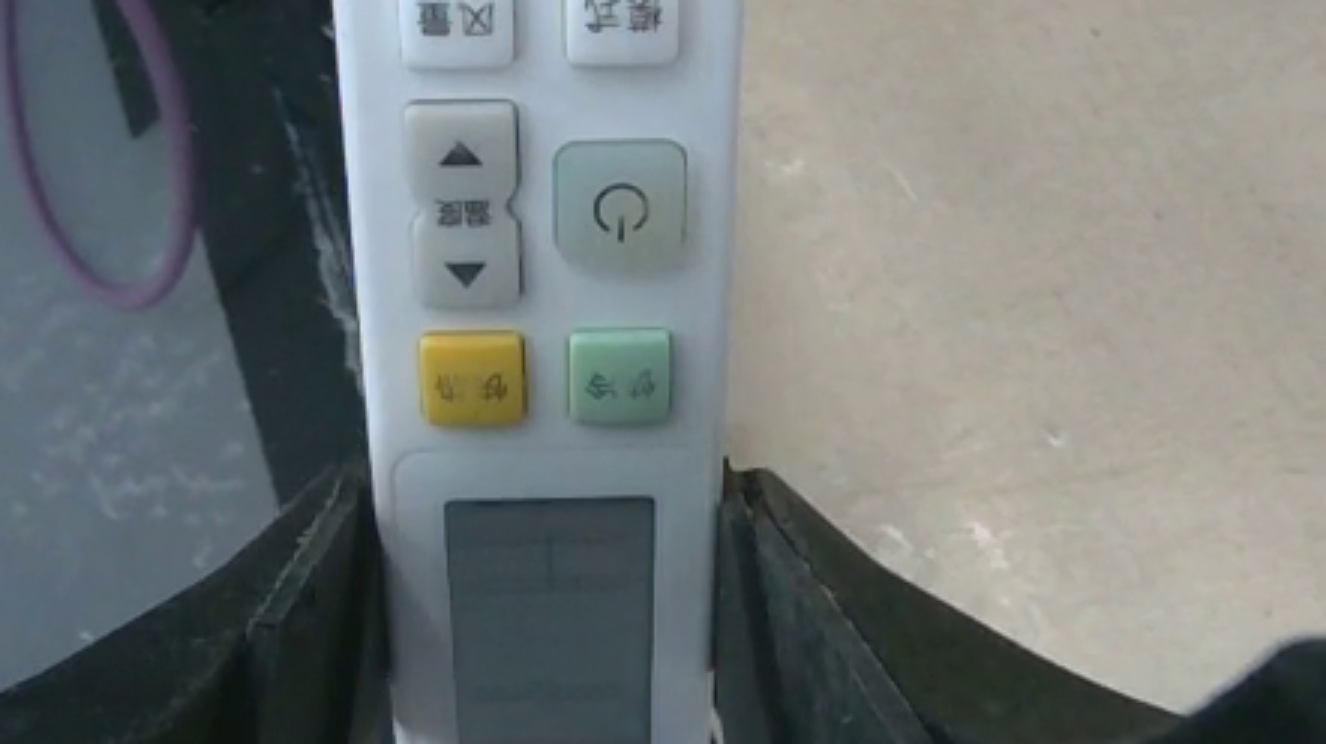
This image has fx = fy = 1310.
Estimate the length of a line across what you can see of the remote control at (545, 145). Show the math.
Physical span ≈ 3.4 cm
Edges: (346, 145), (733, 145)
Span in pixels = 733 − 346 = 387 px
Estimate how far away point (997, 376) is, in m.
0.277
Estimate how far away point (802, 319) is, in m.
0.304
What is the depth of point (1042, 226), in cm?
27.5
